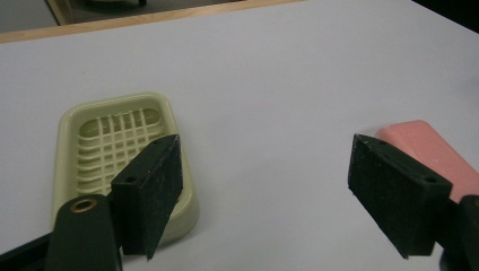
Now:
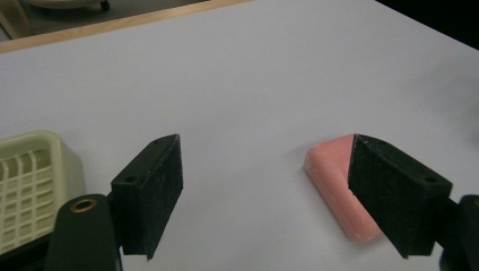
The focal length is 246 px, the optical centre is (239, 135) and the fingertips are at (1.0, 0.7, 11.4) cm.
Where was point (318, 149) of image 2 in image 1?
[388, 129]
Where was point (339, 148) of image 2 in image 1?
[408, 130]
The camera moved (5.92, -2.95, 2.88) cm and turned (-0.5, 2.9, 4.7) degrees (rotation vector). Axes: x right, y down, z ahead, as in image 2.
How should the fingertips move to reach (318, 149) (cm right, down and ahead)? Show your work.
Match in image 1: (388, 129)
Lens distortion: small
Corrected for the turn = (388, 129) rotated by (0.5, -2.9, -4.7) degrees = (371, 116)
Shift in x = 371 − 318 = 53 px
Pixels from centre = 371 − 239 = 132 px
Depth = (focal length × move right − pixels from centre × move ahead) ÷ shift = (246 × 5.92 − 132 × 2.88) ÷ 53 = (1456.32 − 380.16) ÷ 53 = 1076.16 ÷ 53 = 20.3 cm
Right of the camera = (x − centre x) × depth ÷ focal length = (318 − 239) × 20.3 ÷ 246 = 6.5 cm
Down from the camera = (y − centre y) × depth ÷ focal length = (149 − 135) × 20.3 ÷ 246 = 1.2 cm
Offset = (right, down, depth) − fingertips = (6.5, 1.2, 20.3) − (1.0, 0.7, 11.4) = (5.5, 0.5, 8.9) cm
Would closing now pinch that exact spot? no
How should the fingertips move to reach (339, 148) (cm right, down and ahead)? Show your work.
Match in image 1: (408, 130)
Lens distortion: small
Corrected for the turn = (408, 130) rotated by (0.5, -2.9, -4.7) degrees = (389, 115)
Shift in x = 389 − 339 = 50 px
Pixels from centre = 389 − 239 = 150 px
Depth = (focal length × move right − pixels from centre × move ahead) ÷ shift = (246 × 5.92 − 150 × 2.88) ÷ 50 = (1456.32 − 432) ÷ 50 = 1024.32 ÷ 50 = 20.5 cm
Right of the camera = (x − centre x) × depth ÷ focal length = (339 − 239) × 20.5 ÷ 246 = 8.3 cm
Down from the camera = (y − centre y) × depth ÷ focal length = (148 − 135) × 20.5 ÷ 246 = 1.1 cm
Offset = (right, down, depth) − fingertips = (8.3, 1.1, 20.5) − (1.0, 0.7, 11.4) = (7.3, 0.4, 9.1) cm
Would closing now pinch that exact spot? no
